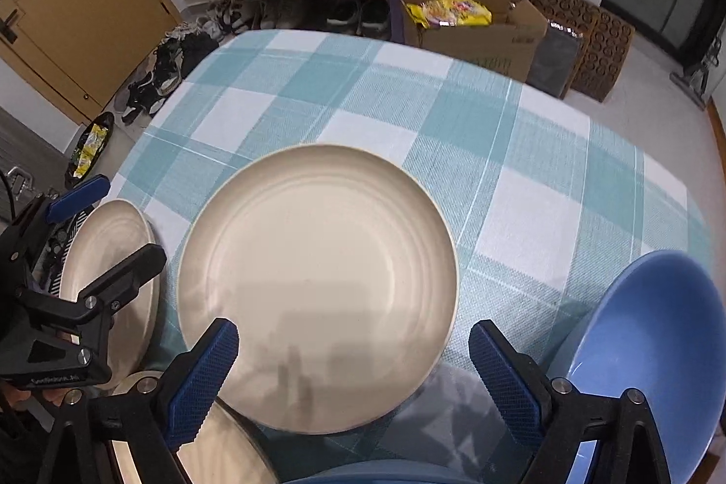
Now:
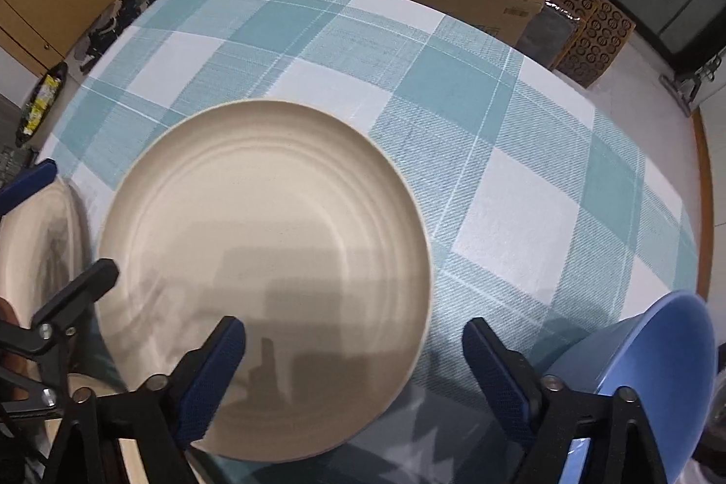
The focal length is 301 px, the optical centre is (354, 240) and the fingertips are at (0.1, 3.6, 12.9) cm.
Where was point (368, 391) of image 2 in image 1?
[403, 374]
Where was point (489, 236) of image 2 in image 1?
[504, 238]
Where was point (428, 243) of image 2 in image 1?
[454, 248]
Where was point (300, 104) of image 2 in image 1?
[345, 146]
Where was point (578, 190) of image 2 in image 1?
[579, 193]
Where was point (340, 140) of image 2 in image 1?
[379, 172]
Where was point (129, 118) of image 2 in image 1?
[197, 161]
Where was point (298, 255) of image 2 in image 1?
[353, 264]
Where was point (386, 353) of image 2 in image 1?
[425, 337]
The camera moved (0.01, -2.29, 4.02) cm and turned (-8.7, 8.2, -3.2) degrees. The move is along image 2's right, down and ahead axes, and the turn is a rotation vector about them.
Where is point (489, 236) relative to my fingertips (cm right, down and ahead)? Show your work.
Same point in image 1: (504, 238)
Lens distortion: small
Without the rotation = (504, 238) rotated by (8.7, -8.2, 3.2) degrees = (456, 200)
Parallax in y = 200 - 236 = -36 px
Pixels from centre = 200 - 240 = -40 px
Depth = (focal length * move down - pixels from centre * move ahead) / parallax = (301 * (-2.29) - (-40) * 4.02) / (-36) = (-689.29 - (-160.8)) / (-36) = -528.49 / (-36) = 14.7 cm
Right of the camera ~ 7.1 cm
Down from the camera ~ -0.2 cm
From the fingertips = (right, down, depth) - fingertips = (7.1, -0.2, 14.7) - (0.1, 3.6, 12.9) = (7.0, -3.8, 1.8) cm
Between the fingers? no
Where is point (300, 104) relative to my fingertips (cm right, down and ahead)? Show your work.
Same point in image 1: (345, 146)
Lens distortion: too large to triangulate
Depth ~ 14.4 cm
Right of the camera ~ -2.8 cm
Down from the camera ~ -7.1 cm
From the fingertips = (right, down, depth) - fingertips = (-2.8, -7.1, 14.4) - (0.1, 3.6, 12.9) = (-2.9, -10.7, 1.5) cm
Between the fingers? no
